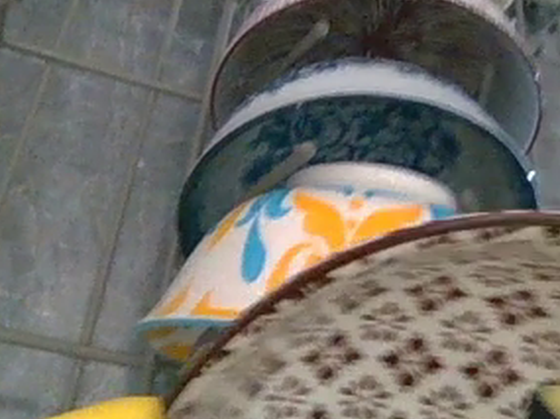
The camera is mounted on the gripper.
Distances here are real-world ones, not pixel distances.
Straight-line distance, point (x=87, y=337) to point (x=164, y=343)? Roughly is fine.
about 9 centimeters
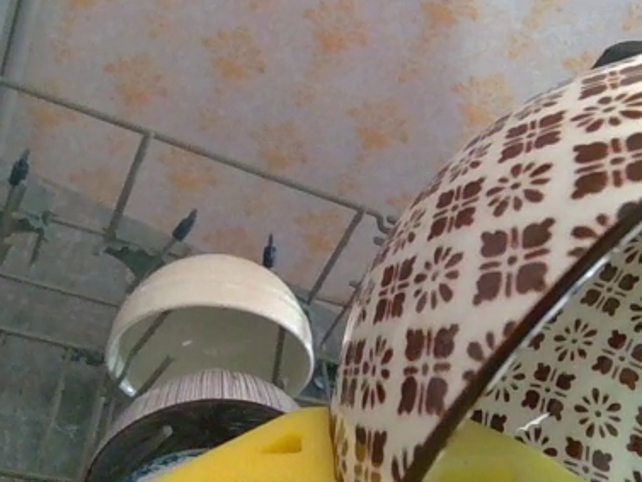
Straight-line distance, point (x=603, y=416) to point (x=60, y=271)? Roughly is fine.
about 46 centimeters
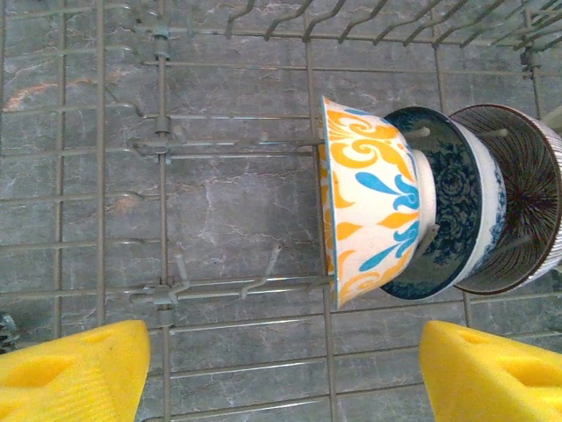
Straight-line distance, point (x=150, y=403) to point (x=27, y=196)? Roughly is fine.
about 18 centimeters
